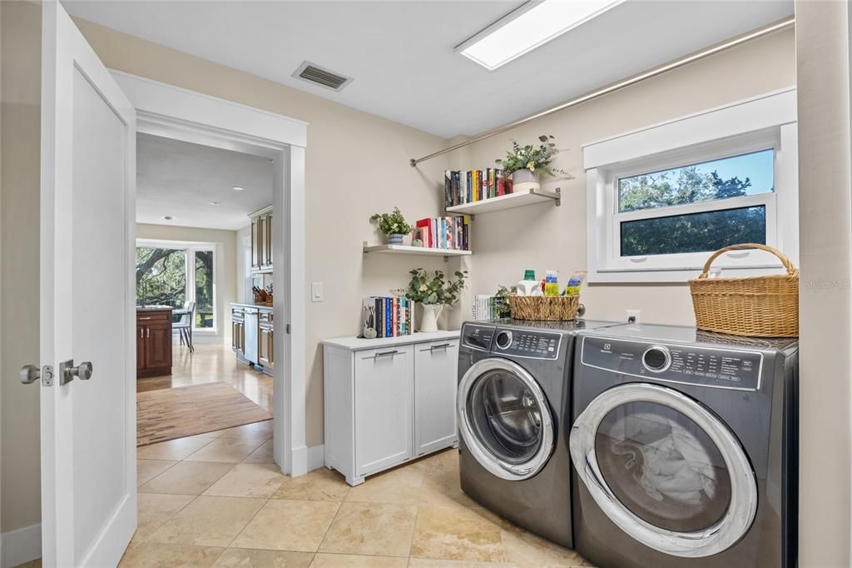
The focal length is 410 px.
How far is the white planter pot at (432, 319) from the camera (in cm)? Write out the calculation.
Edge pixels: (431, 304), (431, 332)
Real size ~ 20.5 cm
Size in pixels = 332 - 304 = 28 px
Depth = focal length * real size / size in pixels = 410 * 20.5 / 28 = 300.2 cm
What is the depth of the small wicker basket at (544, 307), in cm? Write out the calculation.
Edge pixels: (509, 307), (578, 308)
Real size ~ 37.2 cm
Size in pixels = sqrt((578 - 509)**2 + (308 - 307)**2) = 69 px
Depth = focal length * real size / size in pixels = 410 * 37.2 / 69 = 221.0 cm
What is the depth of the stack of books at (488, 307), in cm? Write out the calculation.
Edge pixels: (472, 308), (508, 308)
Real size ~ 24.7 cm
Size in pixels = 508 - 472 = 36 px
Depth = focal length * real size / size in pixels = 410 * 24.7 / 36 = 281.3 cm
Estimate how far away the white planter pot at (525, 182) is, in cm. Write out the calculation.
Edge pixels: (512, 180), (539, 180)
Real size ~ 18.4 cm
Size in pixels = 539 - 512 = 27 px
Depth = focal length * real size / size in pixels = 410 * 18.4 / 27 = 279.4 cm
